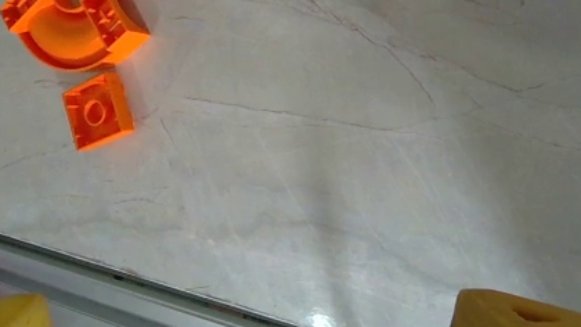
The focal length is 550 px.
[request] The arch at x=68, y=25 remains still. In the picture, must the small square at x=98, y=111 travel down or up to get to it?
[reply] Up.
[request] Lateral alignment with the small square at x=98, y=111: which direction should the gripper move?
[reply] Left.
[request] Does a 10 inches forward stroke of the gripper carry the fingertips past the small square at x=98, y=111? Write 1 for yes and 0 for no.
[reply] 1
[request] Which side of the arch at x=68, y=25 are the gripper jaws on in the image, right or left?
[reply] Right.
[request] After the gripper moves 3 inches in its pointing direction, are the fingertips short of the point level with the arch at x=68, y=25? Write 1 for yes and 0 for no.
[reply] 1
